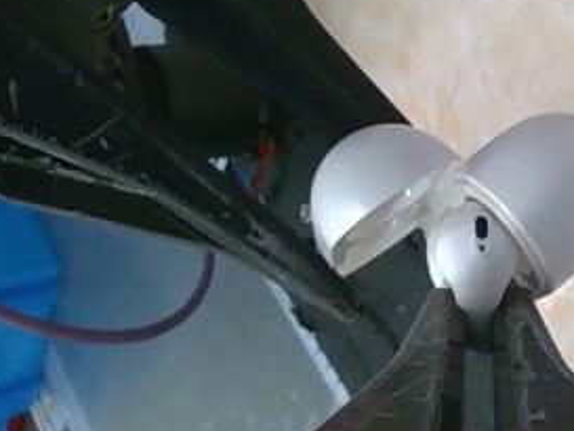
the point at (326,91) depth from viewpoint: 6.2 in
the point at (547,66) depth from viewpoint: 13.4 in
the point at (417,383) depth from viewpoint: 3.9 in
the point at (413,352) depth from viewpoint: 4.3 in
